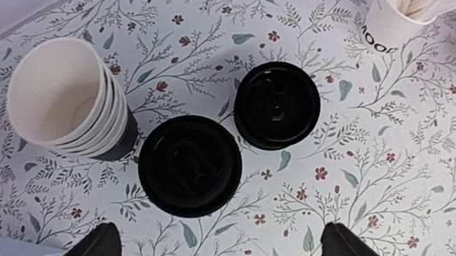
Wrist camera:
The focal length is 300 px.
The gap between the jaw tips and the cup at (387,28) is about 35.9 centimetres.
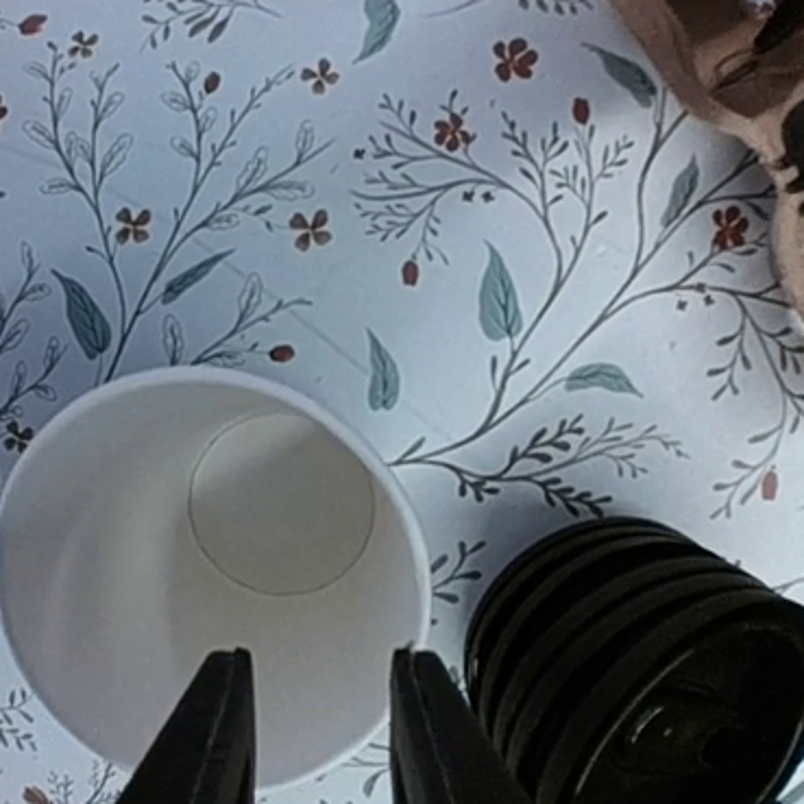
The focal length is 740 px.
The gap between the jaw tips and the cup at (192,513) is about 14.7 centimetres.
